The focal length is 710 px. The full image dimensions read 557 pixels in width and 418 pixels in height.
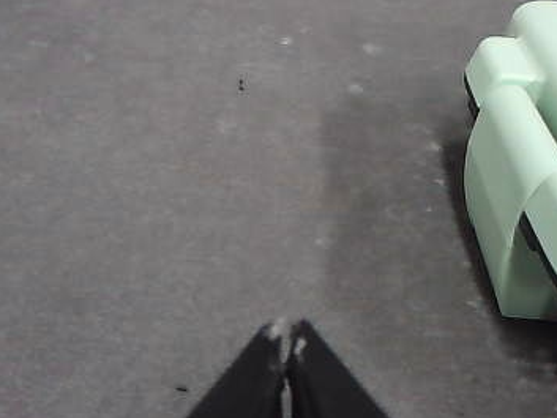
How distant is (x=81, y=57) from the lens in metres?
0.464

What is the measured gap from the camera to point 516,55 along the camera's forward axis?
334mm

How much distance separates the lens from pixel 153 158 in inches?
14.83

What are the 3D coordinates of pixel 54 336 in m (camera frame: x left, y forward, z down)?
(0.084, 0.272, 0.048)

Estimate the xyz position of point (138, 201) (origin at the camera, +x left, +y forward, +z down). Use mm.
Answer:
(68, 346, -4)

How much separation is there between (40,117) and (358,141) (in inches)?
7.08

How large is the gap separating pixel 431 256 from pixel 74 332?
161 millimetres

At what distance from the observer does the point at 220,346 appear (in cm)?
27.7

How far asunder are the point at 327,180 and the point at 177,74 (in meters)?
0.142

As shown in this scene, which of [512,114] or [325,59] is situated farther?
[325,59]

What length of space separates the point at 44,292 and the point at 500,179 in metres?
0.190

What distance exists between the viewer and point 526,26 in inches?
13.94

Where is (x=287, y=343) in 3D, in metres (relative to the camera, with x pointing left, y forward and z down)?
(-0.001, 0.110, 0.020)

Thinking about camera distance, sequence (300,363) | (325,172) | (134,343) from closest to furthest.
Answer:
1. (300,363)
2. (134,343)
3. (325,172)

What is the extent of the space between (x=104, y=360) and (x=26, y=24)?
1.036 ft

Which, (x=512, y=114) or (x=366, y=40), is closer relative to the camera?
(x=512, y=114)

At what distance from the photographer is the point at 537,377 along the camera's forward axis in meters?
0.280

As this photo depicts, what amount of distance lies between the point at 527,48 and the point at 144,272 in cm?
20.8

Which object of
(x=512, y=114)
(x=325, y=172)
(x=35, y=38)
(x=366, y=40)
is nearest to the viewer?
(x=512, y=114)

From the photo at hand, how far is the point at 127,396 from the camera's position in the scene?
254mm

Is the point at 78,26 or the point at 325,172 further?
the point at 78,26

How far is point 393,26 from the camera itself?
56.6cm

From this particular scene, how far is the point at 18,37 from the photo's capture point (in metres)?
0.478
